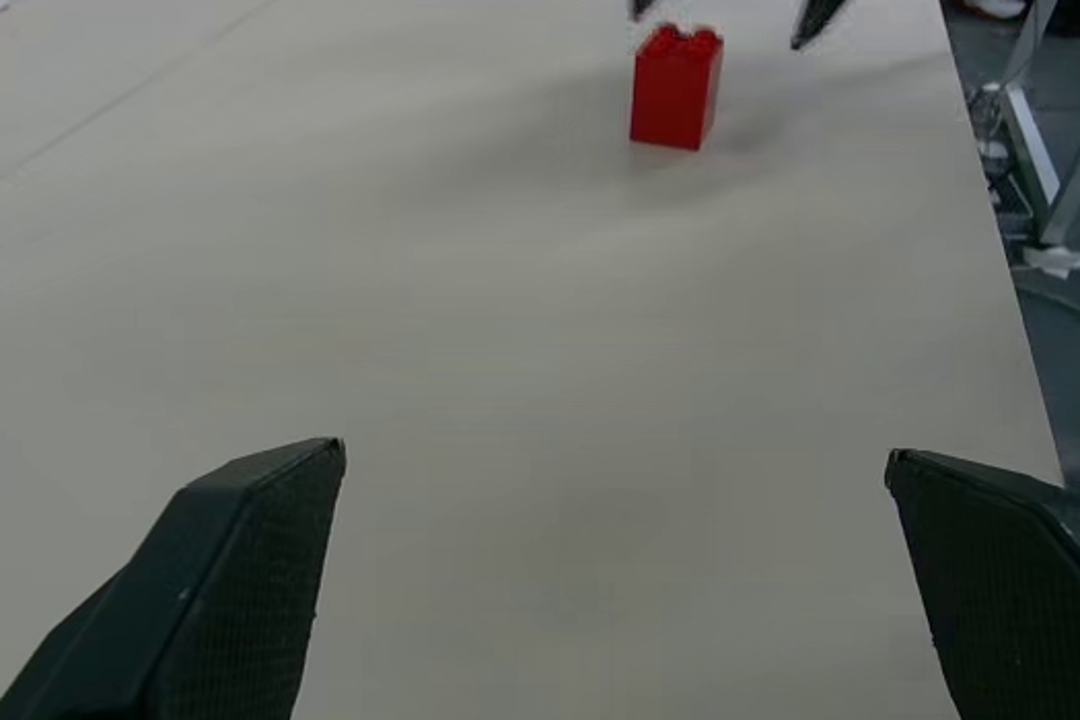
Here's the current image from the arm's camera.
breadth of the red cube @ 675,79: 3.4 centimetres
